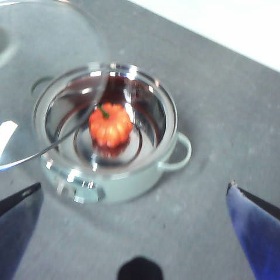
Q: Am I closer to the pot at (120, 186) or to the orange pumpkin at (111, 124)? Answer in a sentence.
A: Closest is the pot.
